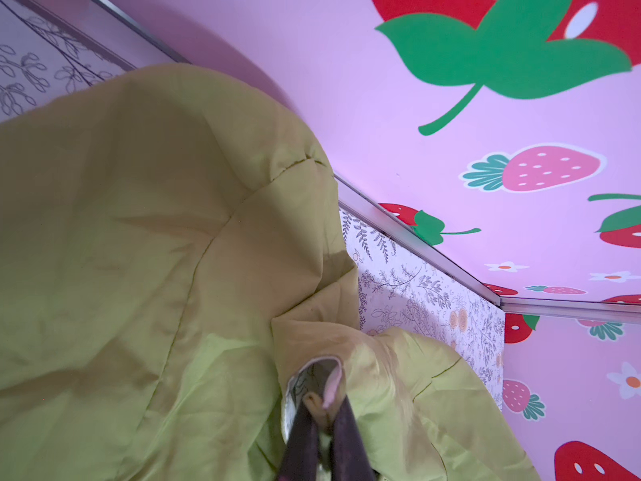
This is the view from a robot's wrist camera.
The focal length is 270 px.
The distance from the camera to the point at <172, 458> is 121mm.
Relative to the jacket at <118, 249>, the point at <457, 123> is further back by 77mm.
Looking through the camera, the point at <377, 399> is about 128mm away.
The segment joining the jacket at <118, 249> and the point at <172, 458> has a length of 92mm.
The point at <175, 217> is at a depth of 137mm.
